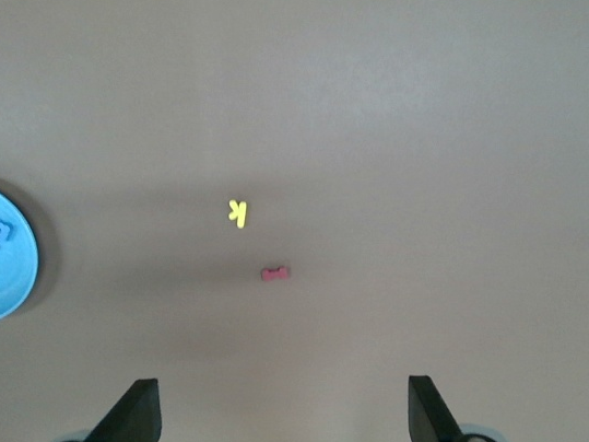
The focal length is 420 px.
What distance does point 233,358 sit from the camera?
610 mm

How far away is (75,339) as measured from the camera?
23.88 inches

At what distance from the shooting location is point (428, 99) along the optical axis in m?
0.53

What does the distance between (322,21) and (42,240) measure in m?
0.46

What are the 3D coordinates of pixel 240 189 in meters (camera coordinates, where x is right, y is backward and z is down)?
(-0.069, -0.558, -0.040)

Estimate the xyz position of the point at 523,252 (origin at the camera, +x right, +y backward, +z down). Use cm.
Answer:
(31.9, -57.2, 4.3)

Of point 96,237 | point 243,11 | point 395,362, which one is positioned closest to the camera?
point 243,11

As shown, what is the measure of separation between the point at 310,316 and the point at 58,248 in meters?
0.35

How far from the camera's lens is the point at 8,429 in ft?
2.10

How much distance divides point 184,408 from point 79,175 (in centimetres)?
36.5

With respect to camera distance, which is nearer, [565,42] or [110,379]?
[565,42]

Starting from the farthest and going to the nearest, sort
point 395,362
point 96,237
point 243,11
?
point 395,362 → point 96,237 → point 243,11

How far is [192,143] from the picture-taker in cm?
54.6

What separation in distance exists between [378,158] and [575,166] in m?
0.27

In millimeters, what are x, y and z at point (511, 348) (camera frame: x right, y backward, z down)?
(321, -604, 188)

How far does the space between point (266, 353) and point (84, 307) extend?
0.26m

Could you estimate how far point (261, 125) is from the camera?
1.772ft

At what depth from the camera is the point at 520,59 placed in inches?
20.44

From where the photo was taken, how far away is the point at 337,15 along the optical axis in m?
0.51

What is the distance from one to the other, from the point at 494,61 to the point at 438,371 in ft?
1.42

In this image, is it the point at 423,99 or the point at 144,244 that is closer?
the point at 423,99

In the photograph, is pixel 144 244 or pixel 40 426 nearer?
pixel 144 244

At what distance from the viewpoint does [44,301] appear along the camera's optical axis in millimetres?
594
